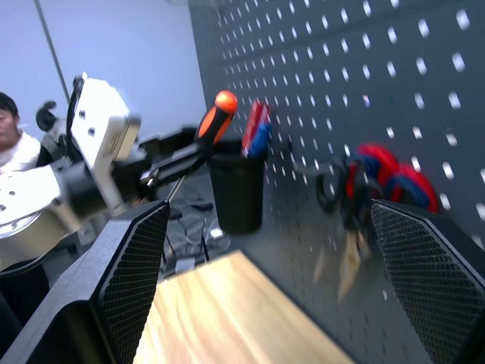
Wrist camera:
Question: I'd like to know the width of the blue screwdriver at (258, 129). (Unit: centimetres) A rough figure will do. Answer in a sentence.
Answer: In reality, the blue screwdriver at (258, 129) is 3 centimetres wide.

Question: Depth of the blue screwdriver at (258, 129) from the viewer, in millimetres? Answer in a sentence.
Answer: The estimated depth of the blue screwdriver at (258, 129) from the camera is 356 millimetres.

